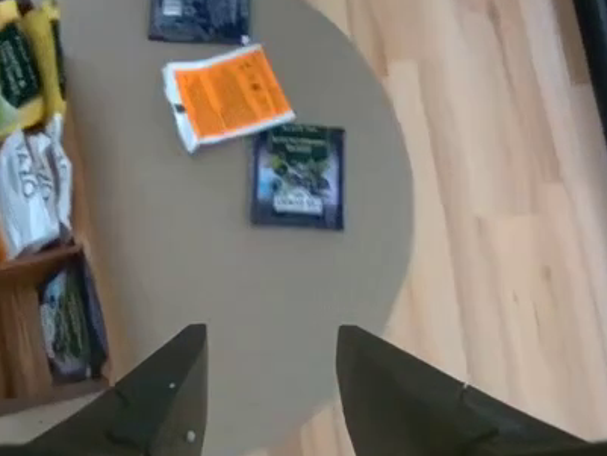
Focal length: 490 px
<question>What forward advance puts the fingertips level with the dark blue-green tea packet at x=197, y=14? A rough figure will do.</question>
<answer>31 cm</answer>
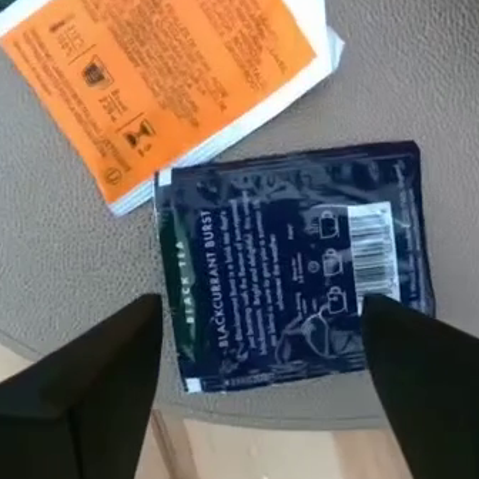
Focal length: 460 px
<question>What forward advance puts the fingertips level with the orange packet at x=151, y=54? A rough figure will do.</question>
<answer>4 cm</answer>
